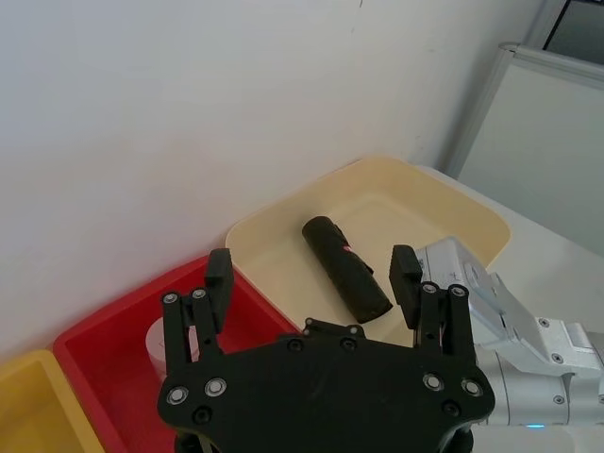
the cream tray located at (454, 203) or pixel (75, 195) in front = pixel (75, 195)
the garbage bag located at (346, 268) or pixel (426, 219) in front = the garbage bag located at (346, 268)
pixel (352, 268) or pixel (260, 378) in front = pixel (260, 378)
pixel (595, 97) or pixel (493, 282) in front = pixel (493, 282)
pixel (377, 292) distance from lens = 468 millimeters
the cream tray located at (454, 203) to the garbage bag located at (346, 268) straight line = 208 millimeters
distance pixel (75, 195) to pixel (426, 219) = 506 millimeters
